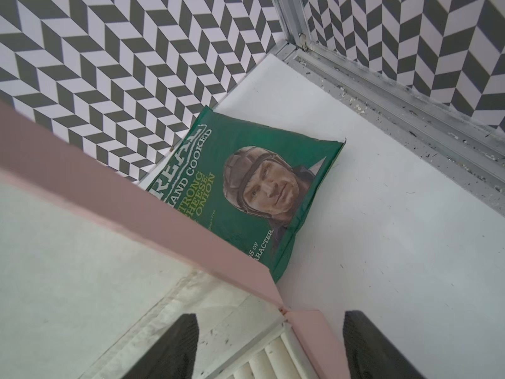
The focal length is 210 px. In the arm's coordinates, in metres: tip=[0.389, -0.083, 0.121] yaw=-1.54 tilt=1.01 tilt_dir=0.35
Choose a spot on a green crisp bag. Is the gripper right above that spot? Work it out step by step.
Green crisp bag: pixel (251, 183)
Where the gripper would land: (319, 316)
Error right in the image ≈ -0.056 m
Error up in the image ≈ 0.126 m
Image right, in the arm's axes = (cos(yaw), sin(yaw)) = (cos(-1.54), sin(-1.54)) = (0.031, -1.000)
Image up, in the arm's axes = (-sin(yaw), cos(yaw)) = (1.000, 0.031)
Move = error right × image right + error up × image up = -0.056 × (0.031, -1.000) + 0.126 × (1.000, 0.031) = (0.124, 0.060) m
Goal = tip + move = (0.389, -0.083) + (0.124, 0.060) = (0.513, -0.023) m
Distance to move = √(0.124² + 0.060²) = 0.138 m
Lined up (within 0.02 m)? 0.138 ≥ 0.02, so no
